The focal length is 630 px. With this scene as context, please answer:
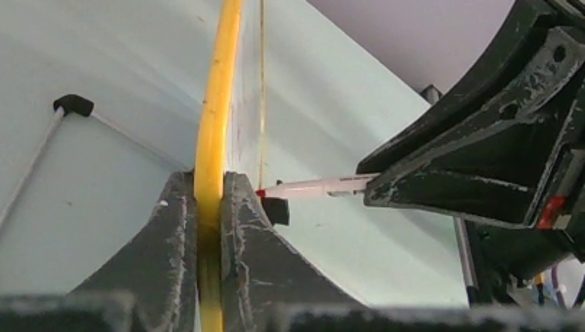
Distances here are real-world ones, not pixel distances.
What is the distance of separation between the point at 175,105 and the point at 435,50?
503mm

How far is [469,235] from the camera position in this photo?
0.652 metres

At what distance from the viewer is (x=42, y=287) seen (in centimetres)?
28.9

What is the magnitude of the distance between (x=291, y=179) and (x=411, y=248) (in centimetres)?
14.1

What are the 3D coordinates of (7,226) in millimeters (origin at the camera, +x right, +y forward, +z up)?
(-139, 294, -30)

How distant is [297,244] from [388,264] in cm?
10.7

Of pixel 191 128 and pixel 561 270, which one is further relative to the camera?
pixel 561 270

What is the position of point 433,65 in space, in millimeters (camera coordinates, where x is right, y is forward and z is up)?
(190, 869, 138)

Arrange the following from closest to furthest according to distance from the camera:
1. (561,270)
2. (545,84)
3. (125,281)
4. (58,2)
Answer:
(125,281) → (545,84) → (58,2) → (561,270)

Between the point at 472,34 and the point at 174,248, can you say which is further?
the point at 472,34

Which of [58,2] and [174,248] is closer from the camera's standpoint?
[174,248]

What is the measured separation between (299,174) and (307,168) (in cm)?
1.9

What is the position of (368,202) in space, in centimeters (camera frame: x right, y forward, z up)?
(3.7, 32.4, -1.8)

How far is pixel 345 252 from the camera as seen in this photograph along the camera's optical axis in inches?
19.53

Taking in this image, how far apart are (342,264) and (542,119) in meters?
0.224

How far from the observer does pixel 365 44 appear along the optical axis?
0.857 meters

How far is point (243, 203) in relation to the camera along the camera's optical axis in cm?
11.7

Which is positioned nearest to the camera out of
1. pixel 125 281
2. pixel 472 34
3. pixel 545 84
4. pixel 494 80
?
pixel 125 281

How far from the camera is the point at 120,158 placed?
0.377 metres

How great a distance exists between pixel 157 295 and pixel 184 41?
462mm

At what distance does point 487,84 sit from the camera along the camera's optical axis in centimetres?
31.4

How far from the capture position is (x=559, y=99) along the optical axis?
0.289 m

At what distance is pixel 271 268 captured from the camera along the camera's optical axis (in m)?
0.088
